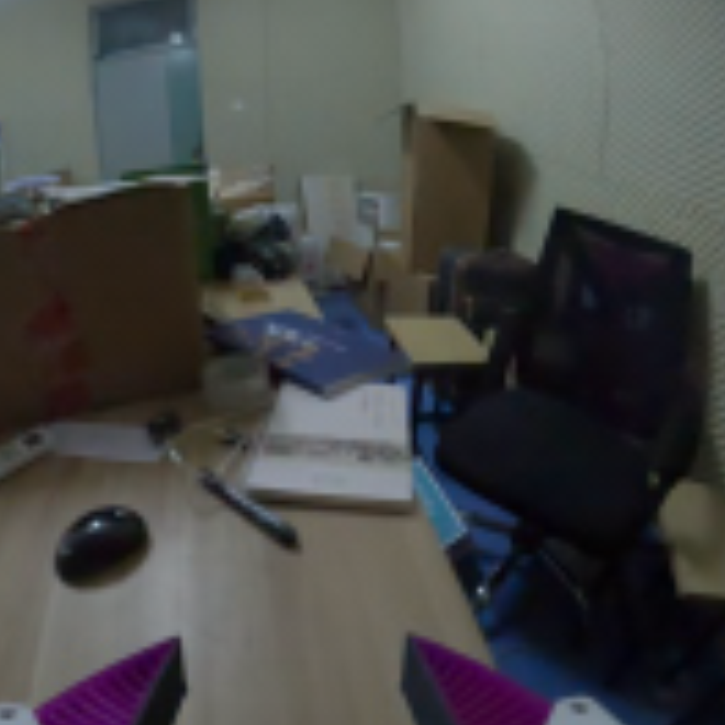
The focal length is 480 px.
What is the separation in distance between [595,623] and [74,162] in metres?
4.358

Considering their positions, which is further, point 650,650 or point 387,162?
point 387,162

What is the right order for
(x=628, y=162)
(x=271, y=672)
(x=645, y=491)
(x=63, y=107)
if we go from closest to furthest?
(x=271, y=672) < (x=645, y=491) < (x=628, y=162) < (x=63, y=107)

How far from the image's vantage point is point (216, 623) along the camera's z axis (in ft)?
1.135

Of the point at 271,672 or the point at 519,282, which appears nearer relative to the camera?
the point at 271,672

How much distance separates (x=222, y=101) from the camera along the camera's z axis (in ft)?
10.775

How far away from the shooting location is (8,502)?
451mm

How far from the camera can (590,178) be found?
159.8 cm

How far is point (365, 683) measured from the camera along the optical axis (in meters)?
0.307

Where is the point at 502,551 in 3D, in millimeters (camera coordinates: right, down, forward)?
(487, 601, 1469)

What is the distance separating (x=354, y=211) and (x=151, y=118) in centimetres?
179.7

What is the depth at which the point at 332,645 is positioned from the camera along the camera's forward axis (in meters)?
0.337

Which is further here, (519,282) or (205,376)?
(519,282)

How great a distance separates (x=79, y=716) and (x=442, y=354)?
1.583 m

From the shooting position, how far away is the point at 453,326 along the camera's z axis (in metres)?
1.863

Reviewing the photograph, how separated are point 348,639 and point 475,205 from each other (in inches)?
84.22

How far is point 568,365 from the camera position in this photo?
1.314 metres

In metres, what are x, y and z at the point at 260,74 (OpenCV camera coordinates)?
(-0.666, -2.354, 3.257)

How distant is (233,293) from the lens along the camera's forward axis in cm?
114.3

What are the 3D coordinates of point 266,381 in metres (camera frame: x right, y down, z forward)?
(-0.133, 0.025, 0.664)

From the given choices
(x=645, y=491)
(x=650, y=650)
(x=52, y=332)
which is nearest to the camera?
(x=52, y=332)

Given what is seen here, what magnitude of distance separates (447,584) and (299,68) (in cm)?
391.6

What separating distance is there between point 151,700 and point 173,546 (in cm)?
36.5
